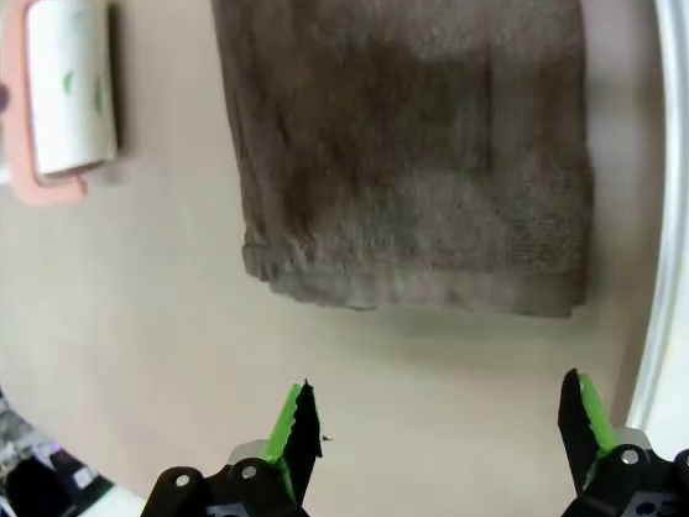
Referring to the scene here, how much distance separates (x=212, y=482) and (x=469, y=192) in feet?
0.434

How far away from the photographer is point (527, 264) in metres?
0.163

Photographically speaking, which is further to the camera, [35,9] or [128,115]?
[128,115]

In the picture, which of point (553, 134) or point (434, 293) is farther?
point (434, 293)

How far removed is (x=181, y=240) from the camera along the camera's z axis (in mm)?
253

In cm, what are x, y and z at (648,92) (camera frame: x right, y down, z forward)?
(11.3, -6.2, 13.3)

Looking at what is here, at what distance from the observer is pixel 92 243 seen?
29.7 centimetres

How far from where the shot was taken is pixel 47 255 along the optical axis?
0.335 metres

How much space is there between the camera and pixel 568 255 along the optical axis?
15.5 cm

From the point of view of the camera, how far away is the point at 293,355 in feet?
0.786

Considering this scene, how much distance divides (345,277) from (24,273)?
14.20 inches

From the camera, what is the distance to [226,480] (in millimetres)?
90

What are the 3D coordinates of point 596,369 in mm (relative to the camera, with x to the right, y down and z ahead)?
(109, 48, 171)

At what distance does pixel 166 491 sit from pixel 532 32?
0.180 meters

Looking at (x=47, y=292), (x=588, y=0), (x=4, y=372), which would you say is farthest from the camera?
(x=4, y=372)

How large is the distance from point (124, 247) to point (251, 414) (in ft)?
0.456

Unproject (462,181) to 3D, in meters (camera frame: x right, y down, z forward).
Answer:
(0.045, -0.030, 0.167)

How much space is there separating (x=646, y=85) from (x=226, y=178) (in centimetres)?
19.8

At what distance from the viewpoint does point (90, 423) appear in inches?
15.42

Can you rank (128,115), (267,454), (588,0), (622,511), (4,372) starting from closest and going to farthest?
(622,511) < (267,454) < (588,0) < (128,115) < (4,372)

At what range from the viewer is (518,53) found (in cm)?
14.6

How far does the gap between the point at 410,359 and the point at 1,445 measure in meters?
2.170

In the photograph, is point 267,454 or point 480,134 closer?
point 267,454
